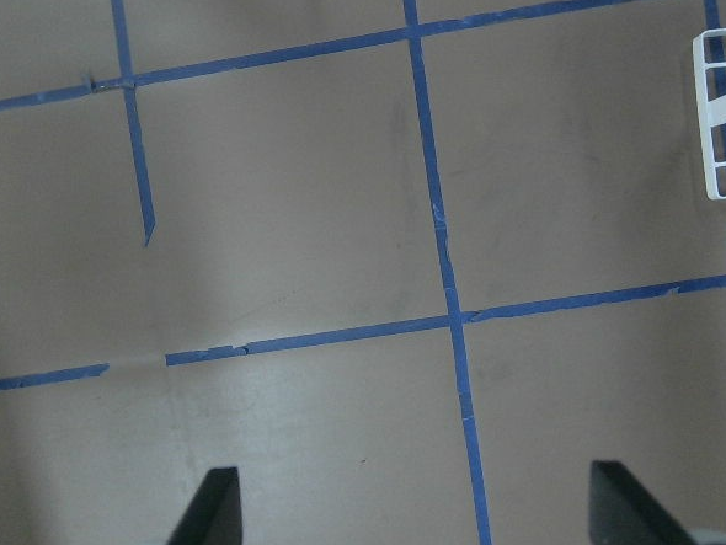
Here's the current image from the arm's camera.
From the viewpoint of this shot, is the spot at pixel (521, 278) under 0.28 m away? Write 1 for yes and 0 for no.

0

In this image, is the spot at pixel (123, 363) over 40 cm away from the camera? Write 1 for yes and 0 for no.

1

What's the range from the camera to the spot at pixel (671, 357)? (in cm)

I'd estimate 46.8 cm.

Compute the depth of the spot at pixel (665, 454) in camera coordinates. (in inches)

Around 18.6 in.

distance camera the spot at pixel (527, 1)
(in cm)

Maybe 45.9 cm.

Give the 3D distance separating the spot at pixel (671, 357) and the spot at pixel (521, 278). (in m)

0.139 m or so.

